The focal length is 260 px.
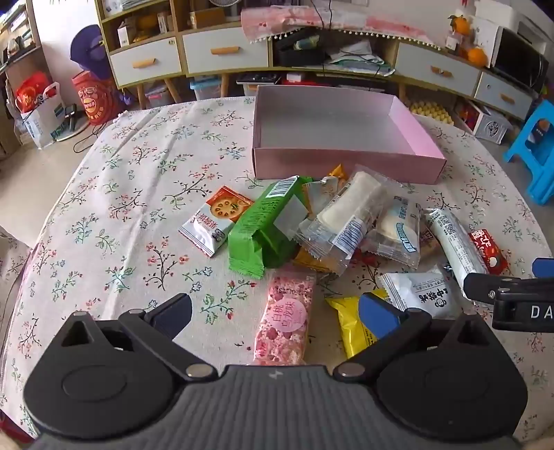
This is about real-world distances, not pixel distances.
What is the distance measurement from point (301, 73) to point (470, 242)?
3.477 ft

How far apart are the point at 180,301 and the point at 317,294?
0.439ft

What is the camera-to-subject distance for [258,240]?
20.0cm

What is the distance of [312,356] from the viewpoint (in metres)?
0.187

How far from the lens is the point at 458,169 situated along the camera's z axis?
333mm

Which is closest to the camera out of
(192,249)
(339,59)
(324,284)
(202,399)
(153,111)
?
(202,399)

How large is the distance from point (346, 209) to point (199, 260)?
146 millimetres

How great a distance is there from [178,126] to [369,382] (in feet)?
1.465

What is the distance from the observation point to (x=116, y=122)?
43.7cm

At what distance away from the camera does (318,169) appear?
0.964ft

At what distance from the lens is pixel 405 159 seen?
0.277m

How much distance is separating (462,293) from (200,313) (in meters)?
0.249

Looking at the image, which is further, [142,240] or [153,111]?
[153,111]

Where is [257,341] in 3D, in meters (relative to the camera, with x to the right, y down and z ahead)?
(-0.013, 0.078, 0.179)

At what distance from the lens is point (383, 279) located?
0.694 ft

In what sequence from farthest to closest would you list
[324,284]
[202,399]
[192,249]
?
[192,249], [324,284], [202,399]

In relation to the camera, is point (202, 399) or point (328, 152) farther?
point (328, 152)

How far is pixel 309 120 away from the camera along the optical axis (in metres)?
0.395

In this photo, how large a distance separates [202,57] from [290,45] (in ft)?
1.257

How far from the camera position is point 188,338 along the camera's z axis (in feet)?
0.647

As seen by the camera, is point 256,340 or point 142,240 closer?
point 256,340

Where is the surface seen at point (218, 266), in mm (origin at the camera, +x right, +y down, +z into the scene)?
(-53, 29, 240)

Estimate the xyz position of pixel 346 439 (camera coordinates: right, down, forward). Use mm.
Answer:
(14, 39, 37)
